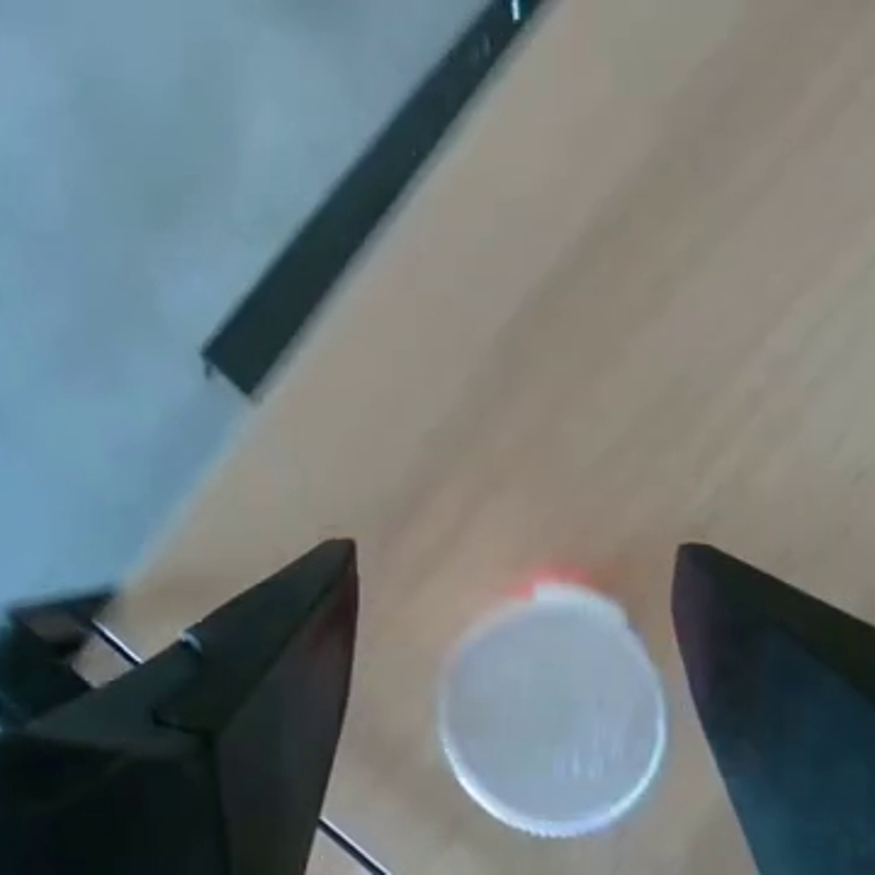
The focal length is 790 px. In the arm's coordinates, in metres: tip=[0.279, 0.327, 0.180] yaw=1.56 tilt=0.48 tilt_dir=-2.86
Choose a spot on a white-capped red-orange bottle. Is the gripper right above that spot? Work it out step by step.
White-capped red-orange bottle: at (555, 713)
Going straight down, the gripper lands at: (532, 581)
Offset right in the picture ≈ 0.004 m
Offset up in the picture ≈ -0.013 m
Picture right, in the arm's axes = (cos(yaw), sin(yaw)) = (cos(1.56), sin(1.56)) = (0.011, 1.000)
Picture up, in the arm's axes = (-sin(yaw), cos(yaw)) = (-1.000, 0.011)
Move = offset right · picture right + offset up · picture up = 0.004 · (0.011, 1.000) + (-0.013) · (-1.000, 0.011) = (0.013, 0.004) m
Target = tip + move = (0.279, 0.327) + (0.013, 0.004) = (0.292, 0.331) m
Length of the move = √(0.013² + 0.004²) = 0.014 m
Lined up (within 0.02 m)? 0.014 < 0.02, so yes
